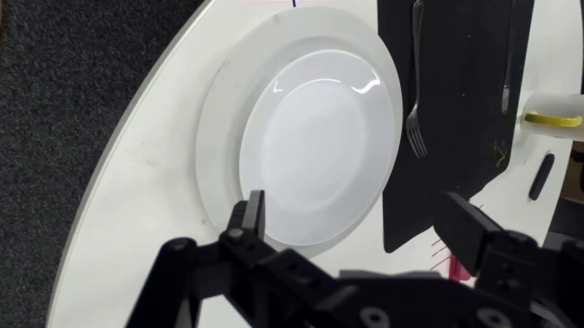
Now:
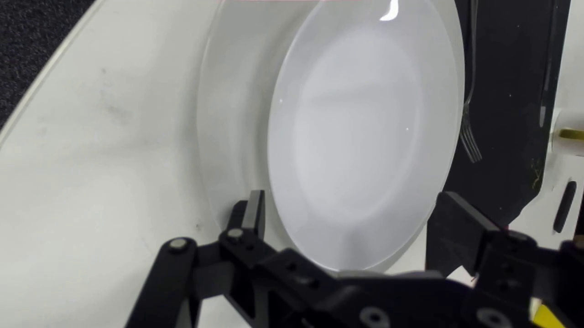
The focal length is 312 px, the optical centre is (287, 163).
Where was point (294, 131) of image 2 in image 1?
[262, 157]
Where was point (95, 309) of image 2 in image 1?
[147, 270]
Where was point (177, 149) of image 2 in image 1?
[187, 177]
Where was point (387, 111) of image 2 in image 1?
[336, 131]
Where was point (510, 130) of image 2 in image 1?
[466, 122]
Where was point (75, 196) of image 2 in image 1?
[132, 210]
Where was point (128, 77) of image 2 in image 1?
[156, 141]
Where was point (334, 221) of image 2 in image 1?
[298, 211]
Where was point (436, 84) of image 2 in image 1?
[376, 106]
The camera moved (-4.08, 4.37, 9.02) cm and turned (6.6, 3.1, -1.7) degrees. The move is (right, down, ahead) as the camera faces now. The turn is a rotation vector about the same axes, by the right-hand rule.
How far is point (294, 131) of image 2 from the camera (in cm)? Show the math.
Same point in image 1: (262, 157)
Lens distortion: small
Corrected for the turn = (262, 157) rotated by (-6.6, -3.1, 1.7) degrees = (244, 192)
Shift in y = 192 - 131 = 61 px
Pixels from centre = 192 - 163 = 29 px
Depth = (focal length × move down - pixels from centre × move ahead) / shift = (312 × 4.37 - 29 × 9.02) / 61 = (1363.44 - 261.58) / 61 = 1101.86 / 61 = 18.1 cm
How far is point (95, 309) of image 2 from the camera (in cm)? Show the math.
Same point in image 1: (147, 270)
Lens distortion: small
Corrected for the turn = (147, 270) rotated by (-6.6, -3.1, 1.7) degrees = (115, 311)
Shift in x = 115 - 95 = 20 px
Pixels from centre = 115 - 287 = -172 px
Depth = (focal length × move right - pixels from centre × move ahead) / shift = (312 × (-4.08) - (-172) × 9.02) / 20 = (-1272.96 - (-1551.44)) / 20 = 278.48 / 20 = 13.9 cm
